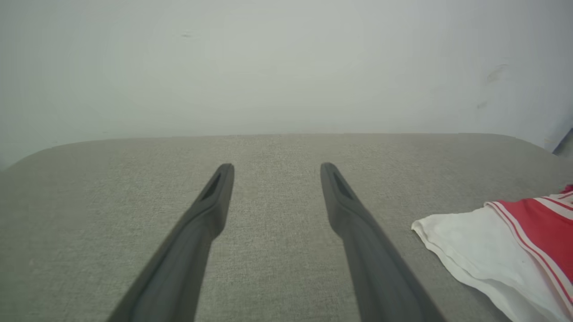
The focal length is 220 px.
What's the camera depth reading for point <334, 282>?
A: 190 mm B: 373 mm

A: 190 mm

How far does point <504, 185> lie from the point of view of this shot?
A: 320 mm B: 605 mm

A: 320 mm

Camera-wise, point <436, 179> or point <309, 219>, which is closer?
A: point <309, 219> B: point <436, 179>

A: point <309, 219>

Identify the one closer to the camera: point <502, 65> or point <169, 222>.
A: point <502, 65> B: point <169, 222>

B: point <169, 222>

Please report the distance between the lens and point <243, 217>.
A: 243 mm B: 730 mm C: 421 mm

A: 243 mm

